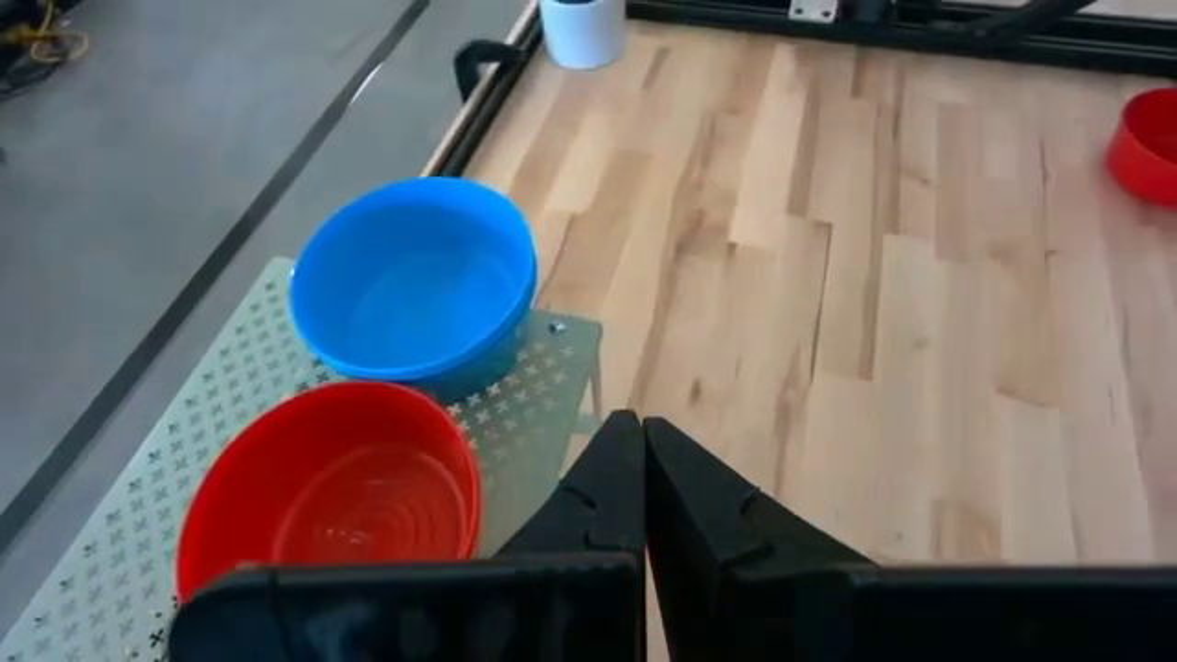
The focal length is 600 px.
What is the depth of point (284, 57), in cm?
230.3
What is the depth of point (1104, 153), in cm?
56.4
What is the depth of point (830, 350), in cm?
47.6
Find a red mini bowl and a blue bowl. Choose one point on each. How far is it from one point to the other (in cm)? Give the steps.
Red mini bowl: pixel (1142, 153), depth ≈ 51.1 cm
Blue bowl: pixel (414, 267), depth ≈ 33.7 cm
Offset in the image plane ≈ 58.9 cm
Depth offset = 51.1 − 33.7 = 17.4 cm
Total distance = √(offset in the image plane² + depth offset²) = √(58.9² + 17.4²) = 61.4 cm
